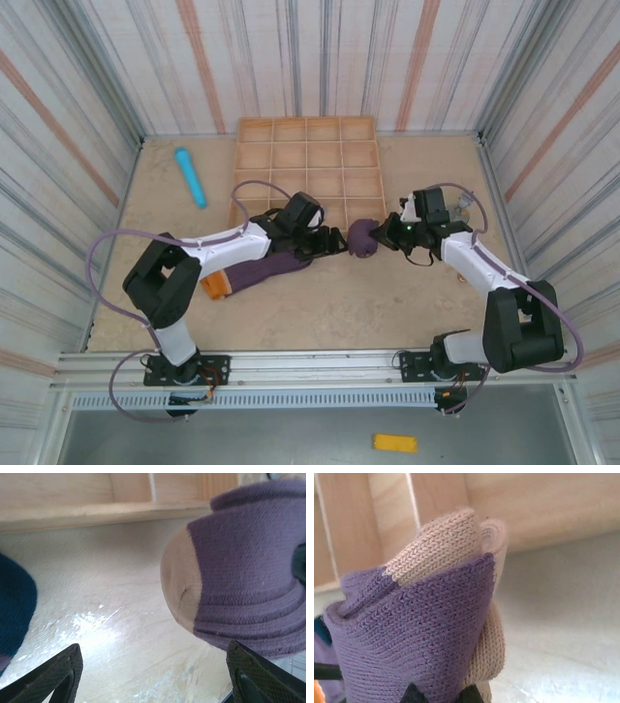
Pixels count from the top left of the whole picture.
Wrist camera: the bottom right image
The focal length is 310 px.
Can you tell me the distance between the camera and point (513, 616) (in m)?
0.196

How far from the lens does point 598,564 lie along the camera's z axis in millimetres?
158

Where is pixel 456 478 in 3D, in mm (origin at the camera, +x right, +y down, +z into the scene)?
(-7, -67, 190)

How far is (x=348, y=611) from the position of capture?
0.082m

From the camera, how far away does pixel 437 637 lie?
2.98 inches

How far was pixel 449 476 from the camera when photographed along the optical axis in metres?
0.186

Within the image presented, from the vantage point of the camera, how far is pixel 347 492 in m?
0.252

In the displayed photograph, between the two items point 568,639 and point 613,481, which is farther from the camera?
point 568,639

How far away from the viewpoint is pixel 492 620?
0.090m

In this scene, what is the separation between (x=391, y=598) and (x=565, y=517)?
11.7 cm

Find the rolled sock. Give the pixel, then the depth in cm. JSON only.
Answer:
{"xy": [423, 638], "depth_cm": 7.6}

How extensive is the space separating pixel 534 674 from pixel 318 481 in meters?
0.214

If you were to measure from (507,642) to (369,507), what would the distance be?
0.167m

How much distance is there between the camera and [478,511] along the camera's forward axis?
19.6 cm

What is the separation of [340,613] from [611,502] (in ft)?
0.418

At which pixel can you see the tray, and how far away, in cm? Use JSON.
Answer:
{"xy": [423, 473], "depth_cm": 17.0}

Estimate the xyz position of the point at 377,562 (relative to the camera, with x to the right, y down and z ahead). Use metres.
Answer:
(-0.079, -0.022, 0.268)

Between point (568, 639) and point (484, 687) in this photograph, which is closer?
point (484, 687)

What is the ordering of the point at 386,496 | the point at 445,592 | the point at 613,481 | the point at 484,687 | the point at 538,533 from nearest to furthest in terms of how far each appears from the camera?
the point at 445,592 → the point at 484,687 → the point at 613,481 → the point at 538,533 → the point at 386,496
